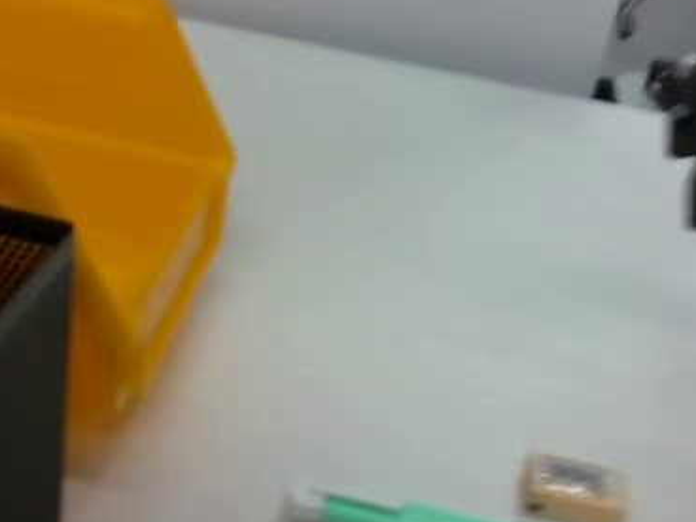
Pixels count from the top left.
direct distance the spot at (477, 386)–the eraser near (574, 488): 7.6cm
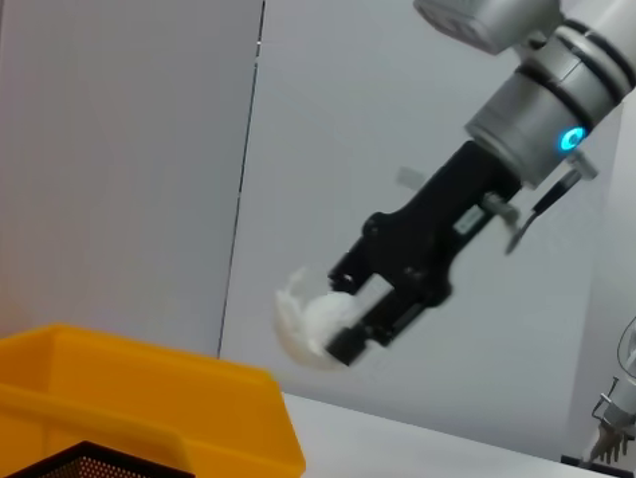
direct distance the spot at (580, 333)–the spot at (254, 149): 41.8cm
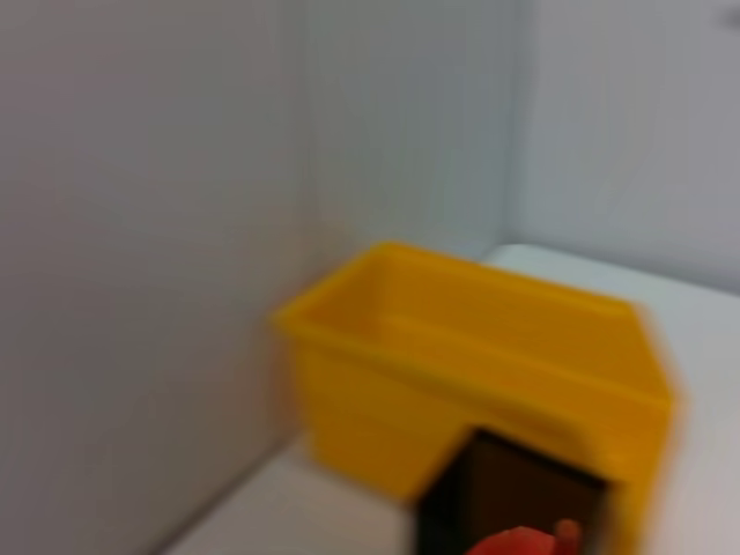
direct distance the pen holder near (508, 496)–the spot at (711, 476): 20.5cm
